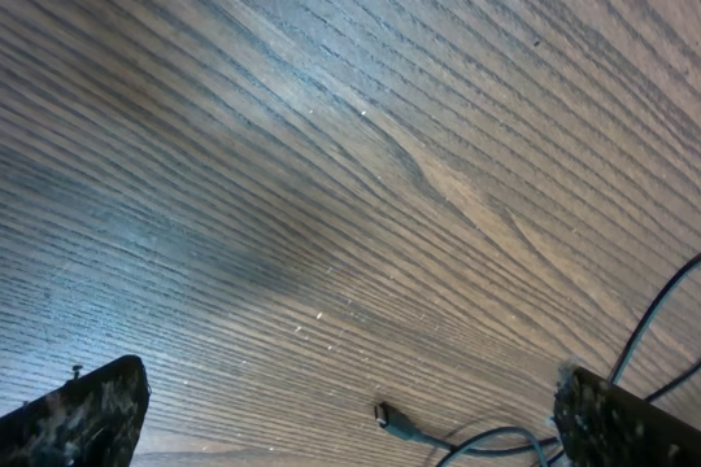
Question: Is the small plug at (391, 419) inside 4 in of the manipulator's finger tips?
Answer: No.

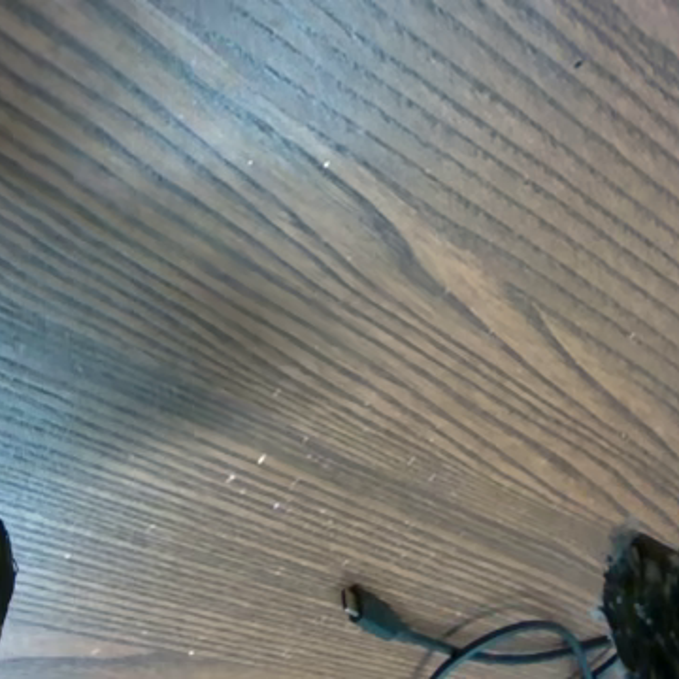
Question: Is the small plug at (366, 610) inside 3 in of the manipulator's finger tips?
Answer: No.

